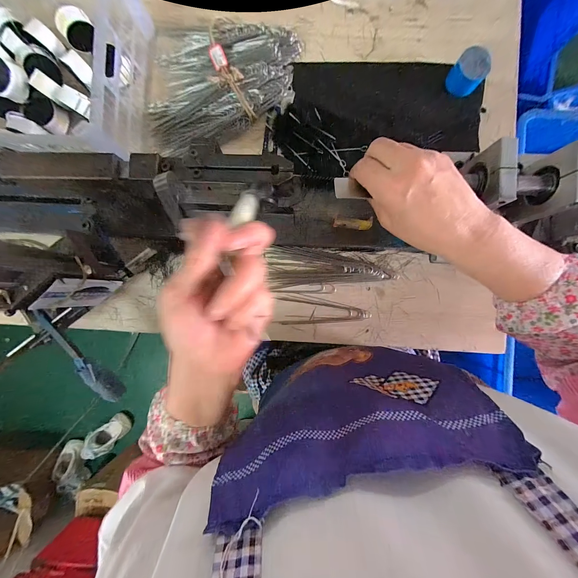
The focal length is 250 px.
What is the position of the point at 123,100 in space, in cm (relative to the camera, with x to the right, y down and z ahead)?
(-25.0, -28.5, 37.7)

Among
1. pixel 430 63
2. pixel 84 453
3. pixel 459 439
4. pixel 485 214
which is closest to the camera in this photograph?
pixel 459 439

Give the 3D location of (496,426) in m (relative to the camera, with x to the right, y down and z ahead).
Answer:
(0.153, 0.101, 0.181)

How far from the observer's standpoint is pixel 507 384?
472 mm

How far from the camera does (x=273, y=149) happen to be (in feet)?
1.376

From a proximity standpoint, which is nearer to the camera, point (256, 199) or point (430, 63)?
point (256, 199)

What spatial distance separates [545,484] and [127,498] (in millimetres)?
321

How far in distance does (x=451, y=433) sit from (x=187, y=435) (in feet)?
0.754

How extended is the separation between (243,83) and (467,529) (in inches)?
21.58

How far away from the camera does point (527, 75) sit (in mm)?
917

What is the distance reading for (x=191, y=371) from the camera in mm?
199

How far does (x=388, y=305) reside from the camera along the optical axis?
1.367 ft

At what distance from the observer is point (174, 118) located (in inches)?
16.05

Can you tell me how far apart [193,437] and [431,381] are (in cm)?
24.1

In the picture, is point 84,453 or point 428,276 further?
point 84,453

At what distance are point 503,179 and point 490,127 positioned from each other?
0.278m

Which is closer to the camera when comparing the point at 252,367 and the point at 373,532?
the point at 373,532

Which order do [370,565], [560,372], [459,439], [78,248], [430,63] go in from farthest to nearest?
[430,63] → [78,248] → [560,372] → [459,439] → [370,565]

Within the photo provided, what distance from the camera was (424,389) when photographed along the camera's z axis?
0.234 m

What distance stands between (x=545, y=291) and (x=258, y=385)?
0.427 meters

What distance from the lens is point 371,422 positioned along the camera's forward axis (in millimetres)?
196

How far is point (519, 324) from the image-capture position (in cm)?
23.0

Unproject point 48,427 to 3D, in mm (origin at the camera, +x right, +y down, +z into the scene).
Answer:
(-923, 533, 956)
